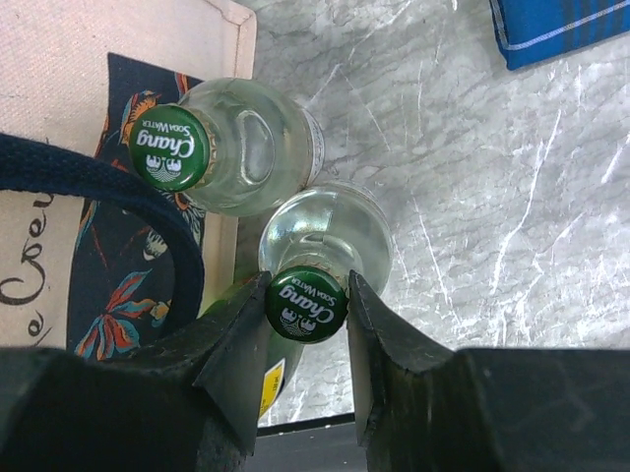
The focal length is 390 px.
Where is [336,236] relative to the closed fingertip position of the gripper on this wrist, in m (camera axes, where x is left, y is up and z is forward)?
(-0.011, 0.017, 0.014)

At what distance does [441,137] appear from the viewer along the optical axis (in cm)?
26.8

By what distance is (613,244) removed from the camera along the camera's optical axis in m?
0.268

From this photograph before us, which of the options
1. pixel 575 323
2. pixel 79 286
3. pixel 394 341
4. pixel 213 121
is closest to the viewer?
pixel 394 341

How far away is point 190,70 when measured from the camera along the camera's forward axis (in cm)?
19.3

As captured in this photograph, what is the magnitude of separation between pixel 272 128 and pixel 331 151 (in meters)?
0.118

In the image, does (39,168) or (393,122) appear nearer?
(39,168)

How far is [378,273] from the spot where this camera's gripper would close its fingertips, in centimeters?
4.2

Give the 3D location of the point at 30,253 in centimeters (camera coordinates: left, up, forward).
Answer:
(9.0, -0.6, 11.8)

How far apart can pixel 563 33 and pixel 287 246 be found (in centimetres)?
20.8

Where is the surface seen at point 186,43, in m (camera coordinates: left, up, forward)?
(0.067, 0.093, 0.189)

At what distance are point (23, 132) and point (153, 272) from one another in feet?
0.375

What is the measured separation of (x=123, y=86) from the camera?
138 mm

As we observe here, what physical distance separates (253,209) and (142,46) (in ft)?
0.257

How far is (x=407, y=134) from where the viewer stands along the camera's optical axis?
270mm

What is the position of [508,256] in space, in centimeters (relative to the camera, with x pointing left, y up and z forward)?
(-13.4, -1.6, 27.9)

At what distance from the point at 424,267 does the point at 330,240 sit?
0.149 meters

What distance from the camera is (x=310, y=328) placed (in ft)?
0.297

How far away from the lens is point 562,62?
0.248 m

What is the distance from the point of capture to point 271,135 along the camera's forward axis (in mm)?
164

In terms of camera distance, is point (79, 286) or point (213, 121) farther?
point (79, 286)

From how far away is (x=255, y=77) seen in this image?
0.904 feet

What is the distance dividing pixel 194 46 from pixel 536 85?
0.215 metres

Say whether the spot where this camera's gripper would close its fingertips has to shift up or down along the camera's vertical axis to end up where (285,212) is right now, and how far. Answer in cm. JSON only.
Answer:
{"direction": "up", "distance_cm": 2.8}

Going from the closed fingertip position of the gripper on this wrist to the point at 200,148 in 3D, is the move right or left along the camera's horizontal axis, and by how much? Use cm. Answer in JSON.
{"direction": "left", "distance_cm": 3.3}

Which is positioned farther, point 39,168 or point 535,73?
point 535,73

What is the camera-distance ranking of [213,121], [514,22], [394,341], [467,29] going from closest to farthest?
[394,341] → [213,121] → [514,22] → [467,29]
